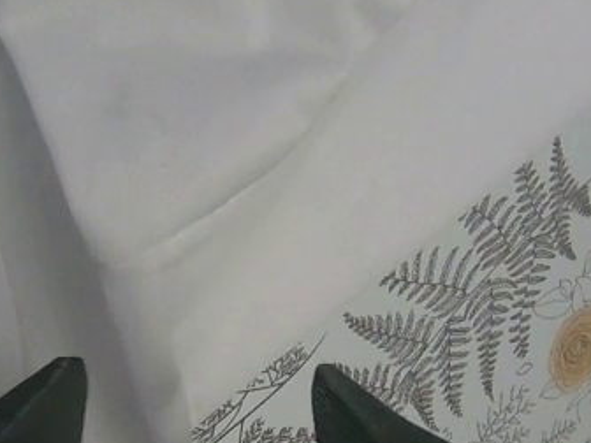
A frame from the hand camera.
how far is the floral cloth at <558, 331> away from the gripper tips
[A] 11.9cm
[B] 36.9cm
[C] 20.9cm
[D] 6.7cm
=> [C]
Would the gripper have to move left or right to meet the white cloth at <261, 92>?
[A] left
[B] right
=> [B]
